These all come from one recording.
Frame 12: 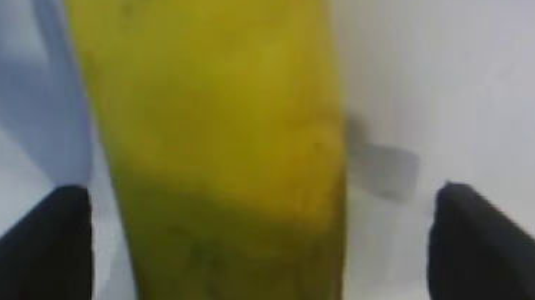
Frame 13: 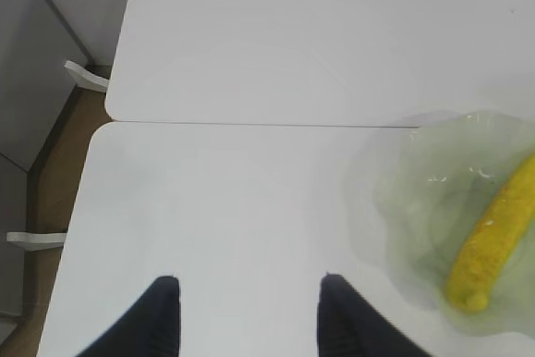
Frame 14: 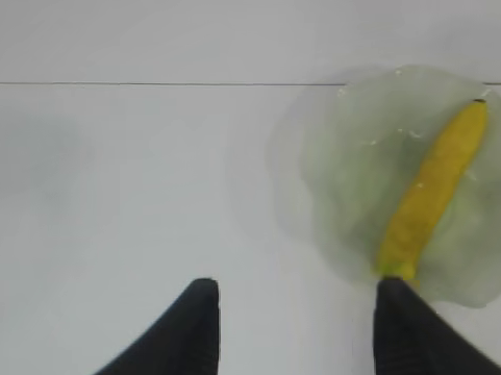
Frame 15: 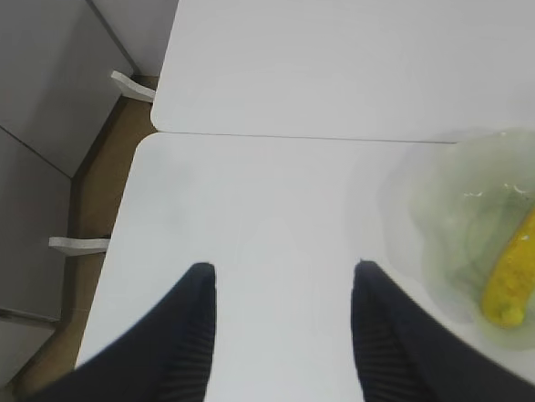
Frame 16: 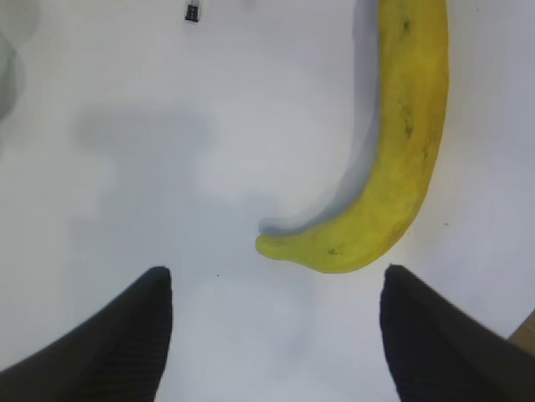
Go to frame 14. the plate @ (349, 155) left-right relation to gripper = Right.
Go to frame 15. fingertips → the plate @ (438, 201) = 39.8 cm.
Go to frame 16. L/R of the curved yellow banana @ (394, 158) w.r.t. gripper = Right.
